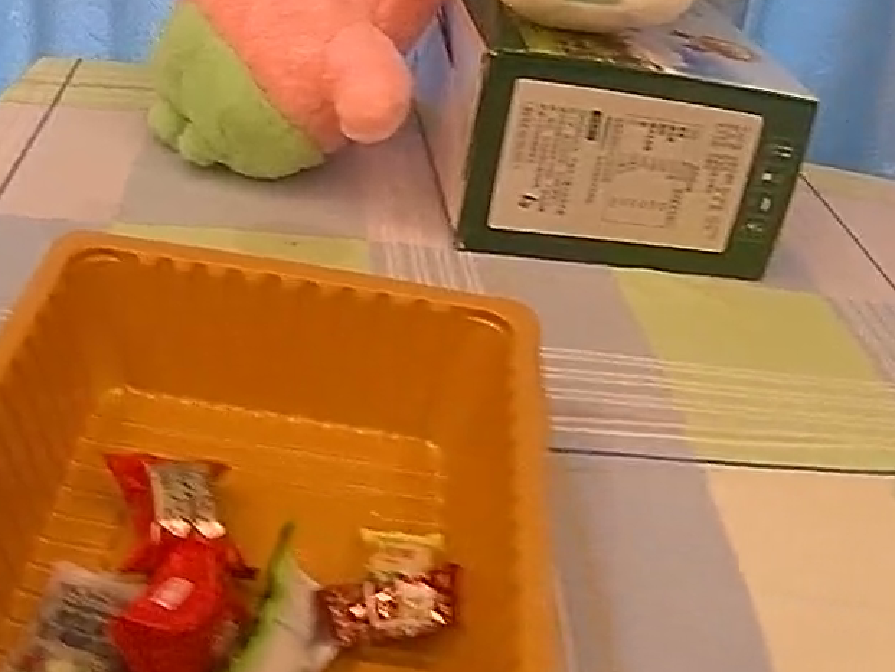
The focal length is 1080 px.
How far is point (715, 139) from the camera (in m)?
0.608
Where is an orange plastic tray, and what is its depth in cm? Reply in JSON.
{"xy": [355, 400], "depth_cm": 48.8}
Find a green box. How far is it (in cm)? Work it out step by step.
Position in the image: (659, 146)
Endpoints: (584, 259), (624, 33)
Size in the image = √((624 - 584)² + (259 - 33)²) = 230 px
True size ≈ 14.0 cm
Distance from the camera = focal length × true size / size in the image = 1080 × 14.0 / 230 = 65.7 cm
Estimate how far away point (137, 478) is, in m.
0.402
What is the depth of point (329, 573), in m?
0.424
